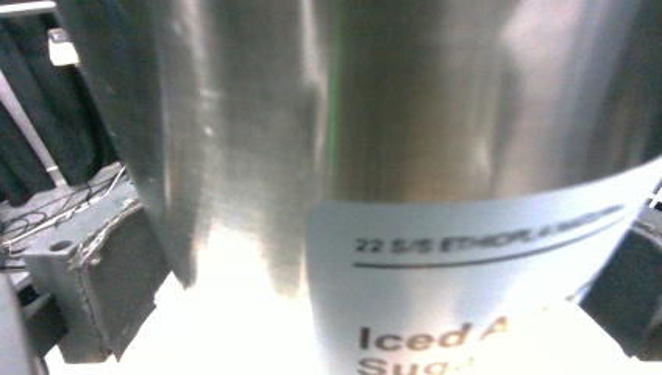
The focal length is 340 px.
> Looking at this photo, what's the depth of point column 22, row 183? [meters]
about 1.684 m
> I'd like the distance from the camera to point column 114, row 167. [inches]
about 75.4 in
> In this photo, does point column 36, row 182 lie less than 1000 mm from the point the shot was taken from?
no
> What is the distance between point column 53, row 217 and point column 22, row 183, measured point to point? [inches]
about 11.8 in
